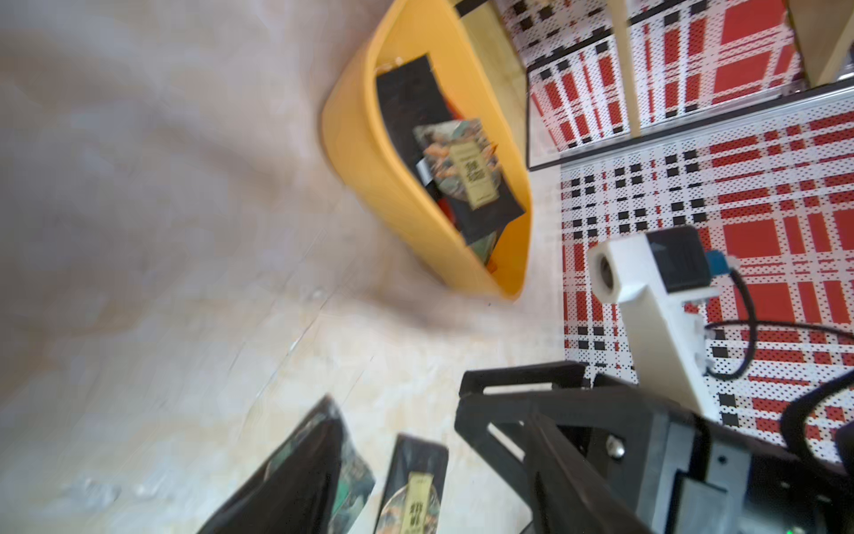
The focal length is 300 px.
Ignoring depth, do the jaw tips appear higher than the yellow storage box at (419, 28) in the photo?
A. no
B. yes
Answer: A.
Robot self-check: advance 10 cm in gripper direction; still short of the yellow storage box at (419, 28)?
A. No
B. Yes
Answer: B.
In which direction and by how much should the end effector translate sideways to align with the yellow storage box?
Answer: Left by 0.8 cm
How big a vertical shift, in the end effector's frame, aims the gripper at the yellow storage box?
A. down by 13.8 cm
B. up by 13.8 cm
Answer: B.
